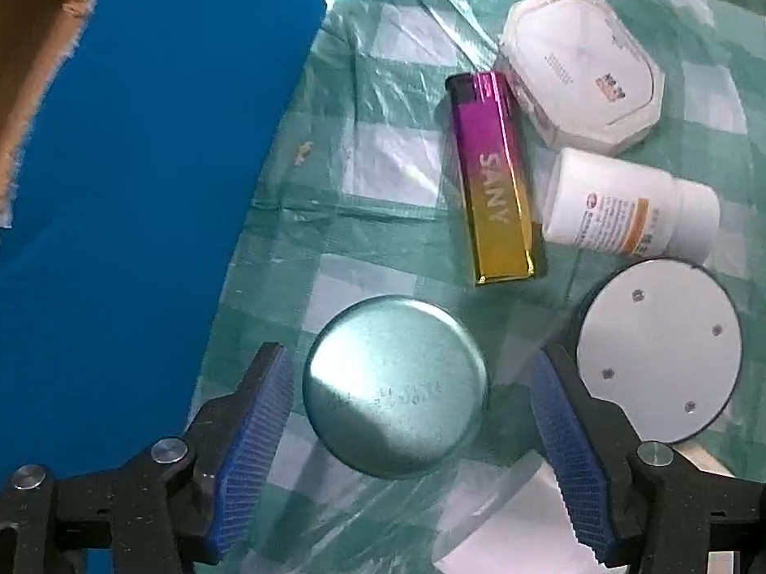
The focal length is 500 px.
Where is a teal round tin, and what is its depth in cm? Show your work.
Location: (396, 376)
Endpoints: (343, 311), (445, 458)
Apparent size = √((445 − 343)² + (458 − 311)²) = 179 px
True size ≈ 4.0 cm
Depth = focal length × true size ÷ apparent size = 500 × 4.0 ÷ 179 = 11.2 cm
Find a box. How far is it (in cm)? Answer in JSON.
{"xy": [66, 83], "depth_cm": 8.2}
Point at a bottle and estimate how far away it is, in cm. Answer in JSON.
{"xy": [603, 204], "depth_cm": 14.6}
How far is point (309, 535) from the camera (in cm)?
15.7
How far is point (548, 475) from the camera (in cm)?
13.1
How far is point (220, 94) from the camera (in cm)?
14.6
